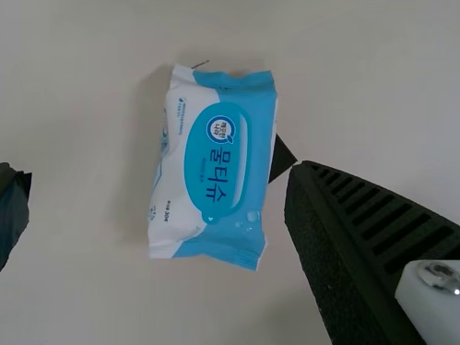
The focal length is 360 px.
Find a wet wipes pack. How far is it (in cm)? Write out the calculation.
Pixel: (218, 124)
Endpoints: (204, 254), (221, 72)
Size in pixels = √((221 − 204)² + (254 − 72)²) = 183 px
Real size ≈ 13.7 cm
Depth = focal length × real size ÷ size in pixels = 360 × 13.7 ÷ 183 = 27.0 cm
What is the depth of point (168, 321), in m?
0.283
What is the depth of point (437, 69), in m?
0.309
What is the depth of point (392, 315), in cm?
6.3
